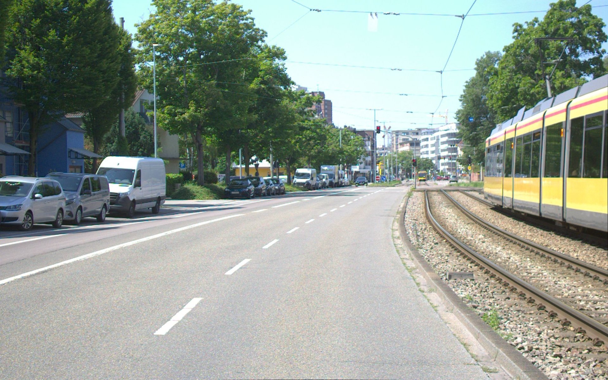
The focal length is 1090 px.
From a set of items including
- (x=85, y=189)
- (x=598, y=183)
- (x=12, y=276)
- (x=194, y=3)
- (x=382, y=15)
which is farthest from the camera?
(x=194, y=3)

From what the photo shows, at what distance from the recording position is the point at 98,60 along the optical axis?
50.5 m

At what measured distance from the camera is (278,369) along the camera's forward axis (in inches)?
330

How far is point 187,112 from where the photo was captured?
77633 mm

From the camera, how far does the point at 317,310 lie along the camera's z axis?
476 inches

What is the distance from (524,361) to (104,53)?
4341 cm

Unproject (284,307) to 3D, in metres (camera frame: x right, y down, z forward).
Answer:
(-0.20, 1.37, 12.29)

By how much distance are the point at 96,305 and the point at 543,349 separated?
17.6 ft

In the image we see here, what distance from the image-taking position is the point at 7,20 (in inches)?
1650

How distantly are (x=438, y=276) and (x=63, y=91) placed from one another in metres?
37.6

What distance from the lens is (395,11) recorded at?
97.9ft

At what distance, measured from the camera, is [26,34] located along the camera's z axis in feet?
162

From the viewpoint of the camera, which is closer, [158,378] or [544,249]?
[158,378]

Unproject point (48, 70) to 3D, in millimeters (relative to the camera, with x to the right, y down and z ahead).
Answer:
(-12019, -5471, 51456)

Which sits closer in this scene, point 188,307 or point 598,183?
point 188,307

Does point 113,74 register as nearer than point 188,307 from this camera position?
No

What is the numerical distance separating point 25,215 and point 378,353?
87.8 feet

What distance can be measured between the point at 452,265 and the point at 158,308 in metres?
7.23

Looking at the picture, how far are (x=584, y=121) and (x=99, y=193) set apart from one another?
22.7m

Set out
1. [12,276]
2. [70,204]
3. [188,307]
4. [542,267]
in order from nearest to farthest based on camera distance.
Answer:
1. [188,307]
2. [12,276]
3. [542,267]
4. [70,204]

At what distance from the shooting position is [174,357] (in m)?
8.94

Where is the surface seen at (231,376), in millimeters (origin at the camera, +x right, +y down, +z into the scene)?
(-534, 1433, 8204)

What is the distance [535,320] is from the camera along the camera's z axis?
11369 mm
